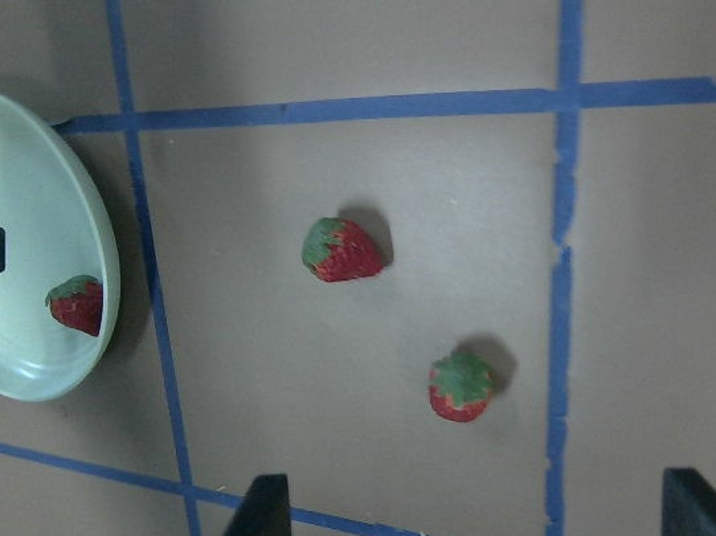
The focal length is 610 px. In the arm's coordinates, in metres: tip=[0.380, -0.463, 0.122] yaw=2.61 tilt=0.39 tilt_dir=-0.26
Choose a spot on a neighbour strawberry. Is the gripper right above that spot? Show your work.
Neighbour strawberry: pixel (459, 377)
Where the gripper would land: (561, 334)
Offset right in the picture ≈ -0.041 m
Offset up in the picture ≈ -0.017 m
Picture right, in the arm's axes = (cos(yaw), sin(yaw)) = (cos(2.61), sin(2.61)) = (-0.862, 0.507)
Picture up, in the arm's axes = (-sin(yaw), cos(yaw)) = (-0.507, -0.862)
Move = offset right × picture right + offset up × picture up = -0.041 × (-0.862, 0.507) + (-0.017) × (-0.507, -0.862) = (0.044, -0.006) m
Target = tip + move = (0.380, -0.463) + (0.044, -0.006) = (0.424, -0.469) m
Length of the move = √(0.044² + (-0.006)²) = 0.044 m
Lined up (within 0.02 m)? 0.044 ≥ 0.02, so no
